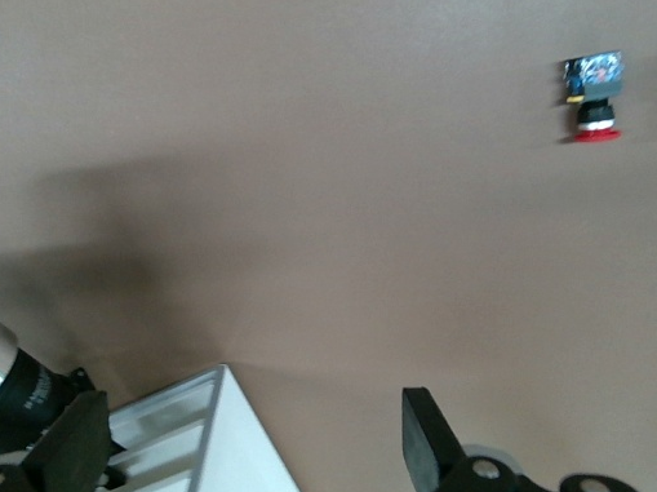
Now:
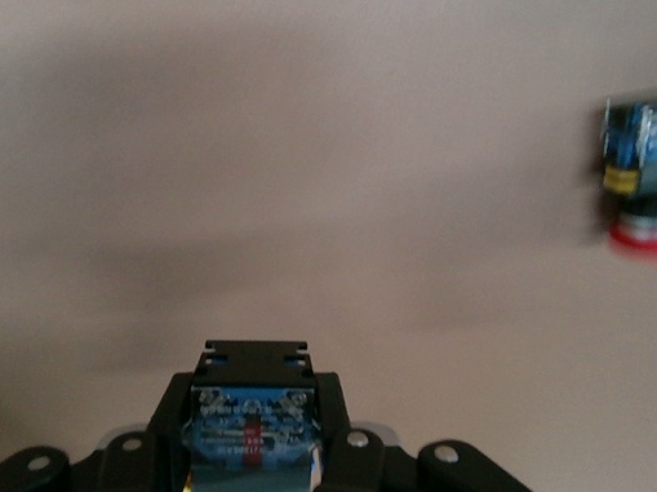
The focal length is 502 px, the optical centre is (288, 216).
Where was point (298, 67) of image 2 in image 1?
[400, 41]
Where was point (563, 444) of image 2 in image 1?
[560, 289]
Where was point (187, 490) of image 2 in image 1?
moved
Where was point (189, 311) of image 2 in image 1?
[330, 185]
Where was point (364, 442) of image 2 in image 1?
on the gripper
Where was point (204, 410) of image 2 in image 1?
moved
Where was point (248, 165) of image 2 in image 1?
[371, 95]
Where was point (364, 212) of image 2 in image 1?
[433, 123]
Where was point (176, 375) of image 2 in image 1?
on the gripper
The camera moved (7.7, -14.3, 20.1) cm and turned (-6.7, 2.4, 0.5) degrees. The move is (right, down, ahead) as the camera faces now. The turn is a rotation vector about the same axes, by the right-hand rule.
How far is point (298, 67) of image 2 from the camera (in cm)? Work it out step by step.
Same point in image 1: (400, 41)
Lens distortion: small
Without the rotation = (400, 41) rotated by (6.7, -2.4, -0.5) degrees = (381, -27)
Parallax in y = -27 - 67 = -94 px
Pixels from centre = -27 - 216 = -243 px
Depth = (focal length · move down - pixels from centre · move ahead) / parallax = (502 · (-14.3) - (-243) · 20.1) / (-94) = (-7178.6 - (-4884.3)) / (-94) = -2294.3 / (-94) = 24.4 cm
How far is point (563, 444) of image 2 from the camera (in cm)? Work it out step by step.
Same point in image 1: (560, 289)
Lens distortion: small
Without the rotation = (560, 289) rotated by (6.7, -2.4, -0.5) degrees = (531, 227)
Parallax in y = 227 - 444 = -217 px
Pixels from centre = 227 - 216 = 11 px
Depth = (focal length · move down - pixels from centre · move ahead) / parallax = (502 · (-14.3) - 11 · 20.1) / (-217) = (-7178.6 - 221.1) / (-217) = -7399.7 / (-217) = 34.1 cm
